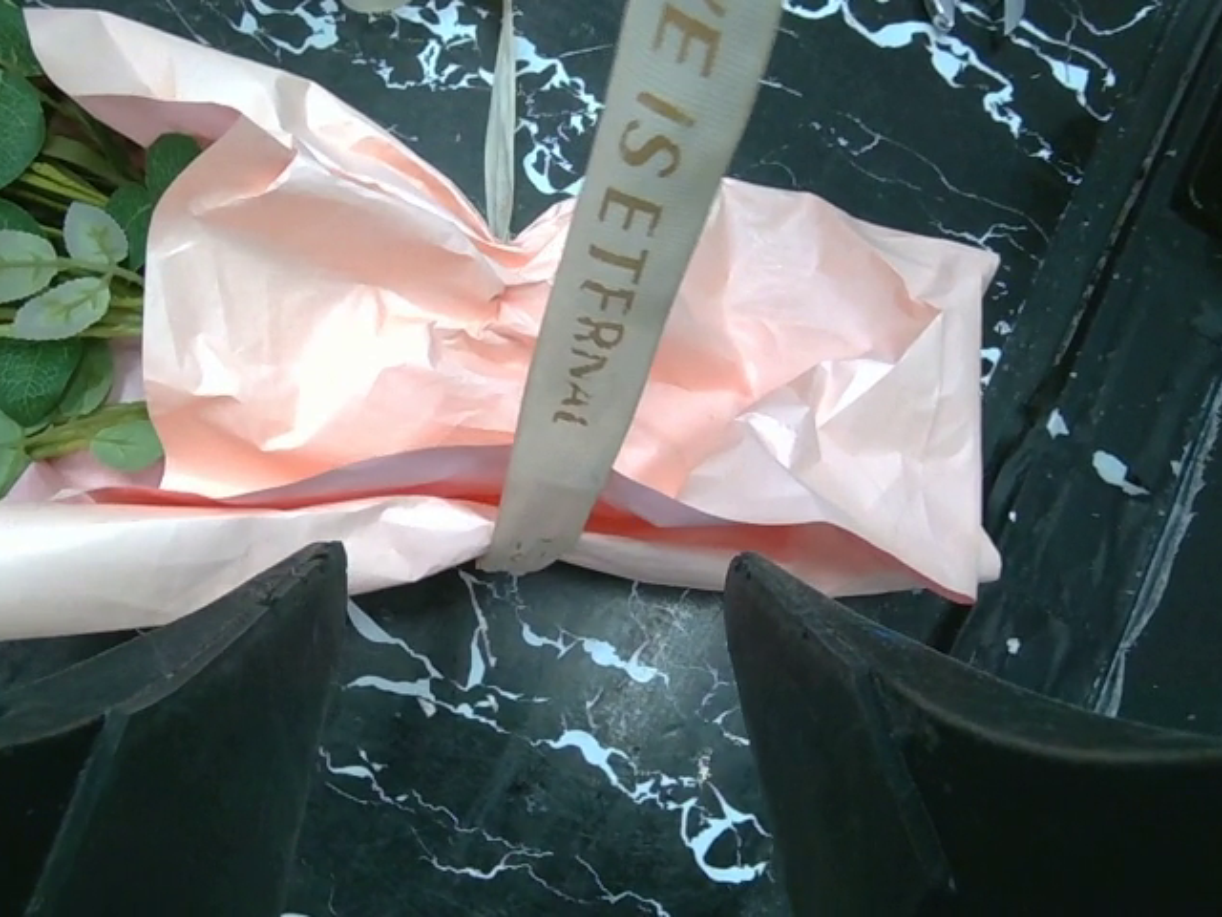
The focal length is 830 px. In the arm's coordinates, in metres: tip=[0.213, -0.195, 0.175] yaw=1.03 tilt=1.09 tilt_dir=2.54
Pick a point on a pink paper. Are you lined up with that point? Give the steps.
Pink paper: pixel (342, 306)
Spot straight below the gripper: (481, 604)
Gap right in the image ≈ -0.047 m
Gap up in the image ≈ 0.082 m
Image right, in the arm's axes = (cos(yaw), sin(yaw)) = (cos(1.03), sin(1.03)) = (0.515, 0.857)
Image up, in the arm's axes = (-sin(yaw), cos(yaw)) = (-0.857, 0.515)
Move = gap right * image right + gap up * image up = -0.047 * (0.515, 0.857) + 0.082 * (-0.857, 0.515) = (-0.094, 0.002) m
New position = tip + move = (0.213, -0.195) + (-0.094, 0.002) = (0.119, -0.193) m
Length of the move = sqrt((-0.094)^2 + 0.002^2) = 0.094 m
Lined up (within 0.02 m)? 0.094 >= 0.02, so no
